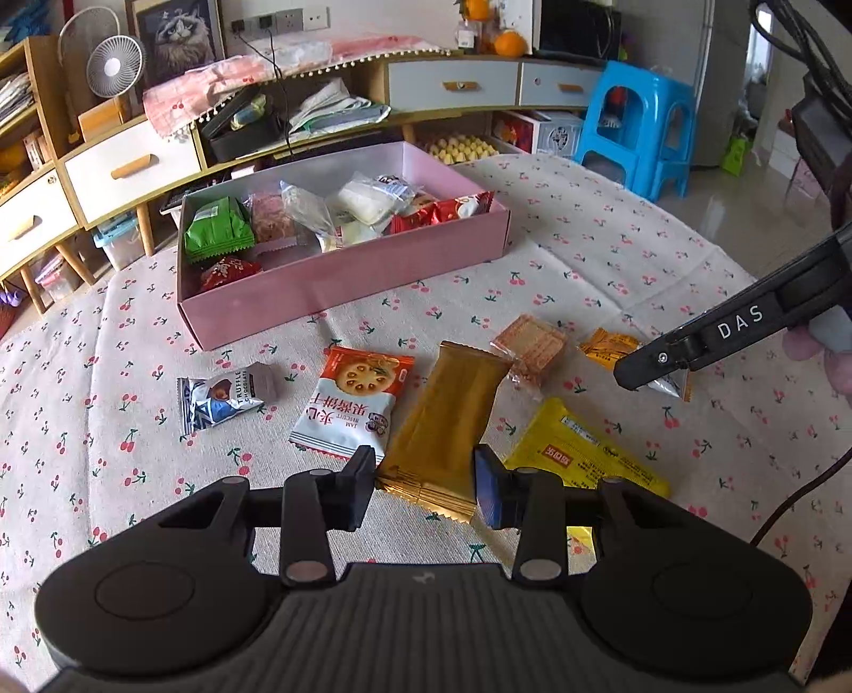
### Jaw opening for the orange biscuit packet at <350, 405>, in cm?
Maybe 4.3 cm.

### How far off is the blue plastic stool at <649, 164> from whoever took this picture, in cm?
Close to 101.4 cm.

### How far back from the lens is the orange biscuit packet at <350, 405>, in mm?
Close to 202 mm.

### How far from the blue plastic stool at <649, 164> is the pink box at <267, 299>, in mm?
Roughly 1285 mm in a straight line.

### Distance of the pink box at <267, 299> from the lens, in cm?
Estimated at 24.0 cm.

